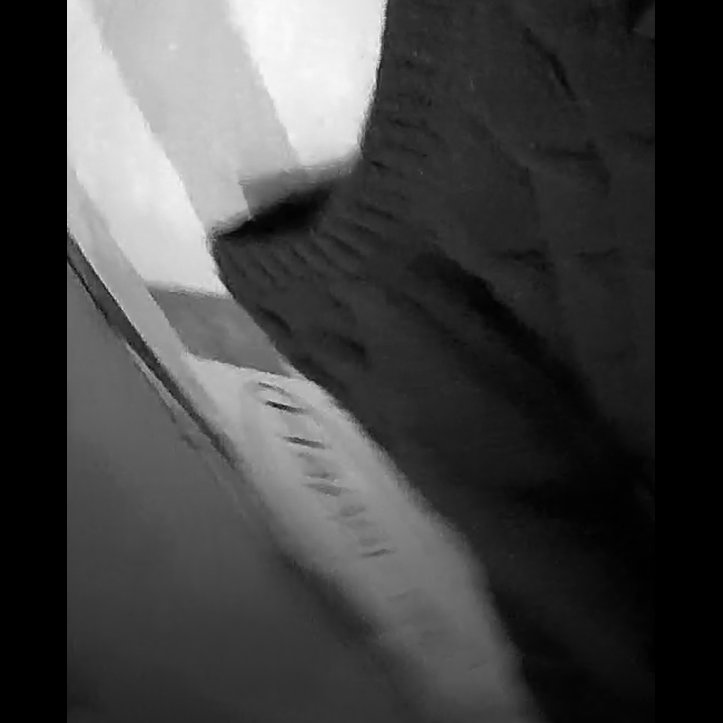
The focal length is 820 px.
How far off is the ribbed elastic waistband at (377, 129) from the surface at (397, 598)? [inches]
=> 14.7
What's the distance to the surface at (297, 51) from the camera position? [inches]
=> 8.2
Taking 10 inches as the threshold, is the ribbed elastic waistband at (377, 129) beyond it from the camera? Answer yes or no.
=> no
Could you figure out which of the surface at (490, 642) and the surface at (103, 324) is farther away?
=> surface at (490, 642)
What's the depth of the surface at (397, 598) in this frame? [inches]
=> 19.4
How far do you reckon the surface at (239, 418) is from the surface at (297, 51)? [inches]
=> 9.2
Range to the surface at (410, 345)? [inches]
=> 8.0
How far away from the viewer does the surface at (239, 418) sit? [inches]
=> 16.1
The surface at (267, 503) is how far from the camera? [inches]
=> 19.0
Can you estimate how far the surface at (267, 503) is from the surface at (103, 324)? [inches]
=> 5.8
